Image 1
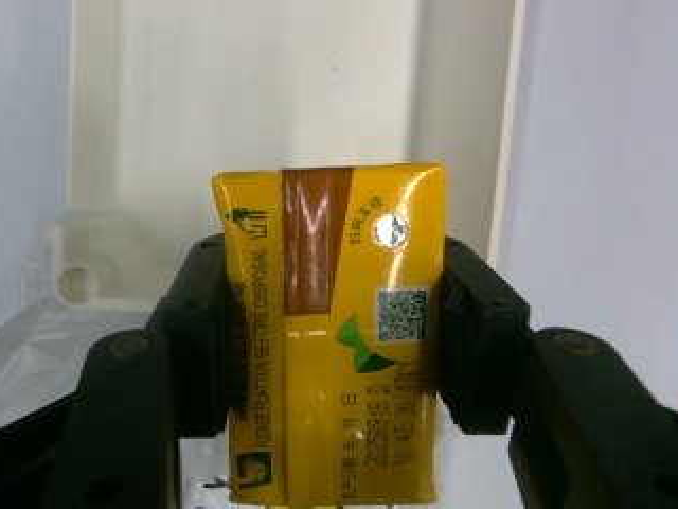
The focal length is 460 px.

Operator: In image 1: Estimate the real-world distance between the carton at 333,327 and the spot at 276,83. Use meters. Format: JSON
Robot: {"result_m": 0.216}
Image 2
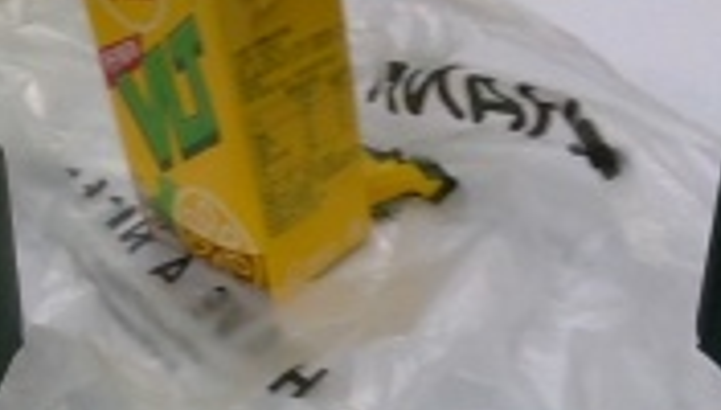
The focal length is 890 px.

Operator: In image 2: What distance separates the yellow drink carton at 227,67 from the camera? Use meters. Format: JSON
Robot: {"result_m": 0.211}
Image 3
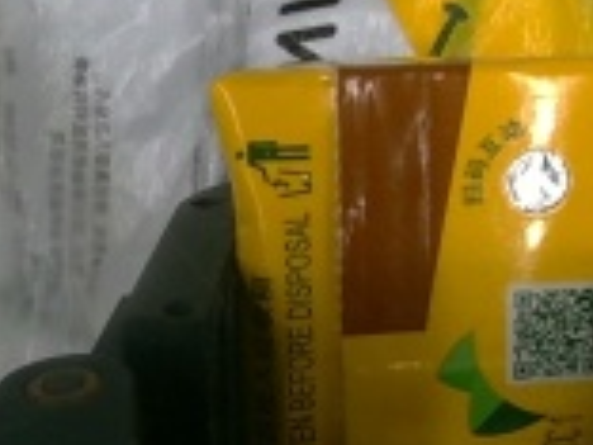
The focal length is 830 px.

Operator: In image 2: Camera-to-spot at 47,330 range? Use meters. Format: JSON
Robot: {"result_m": 0.244}
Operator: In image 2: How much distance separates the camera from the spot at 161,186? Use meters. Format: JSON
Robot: {"result_m": 0.262}
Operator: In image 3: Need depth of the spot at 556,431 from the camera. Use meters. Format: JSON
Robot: {"result_m": 0.085}
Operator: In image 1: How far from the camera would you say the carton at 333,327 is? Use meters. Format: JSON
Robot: {"result_m": 0.083}
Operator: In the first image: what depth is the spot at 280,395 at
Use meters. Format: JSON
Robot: {"result_m": 0.085}
